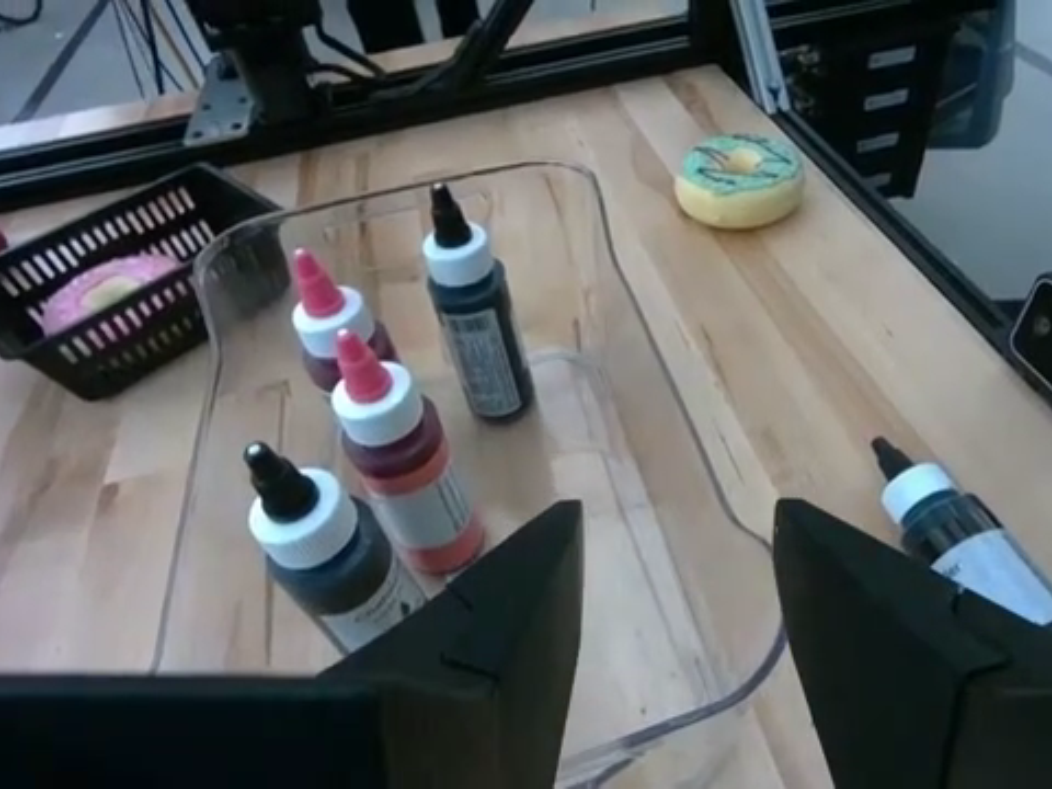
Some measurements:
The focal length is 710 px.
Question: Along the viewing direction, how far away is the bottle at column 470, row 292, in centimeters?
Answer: Roughly 29.8 cm.

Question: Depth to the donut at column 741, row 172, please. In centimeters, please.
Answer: Roughly 45.0 cm.

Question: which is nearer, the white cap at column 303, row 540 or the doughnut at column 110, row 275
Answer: The white cap.

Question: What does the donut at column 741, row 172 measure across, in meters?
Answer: Roughly 0.080 m.

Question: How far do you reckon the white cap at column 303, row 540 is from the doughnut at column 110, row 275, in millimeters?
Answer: Roughly 325 mm.

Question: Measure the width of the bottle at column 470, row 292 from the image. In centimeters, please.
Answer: Roughly 3.2 cm.

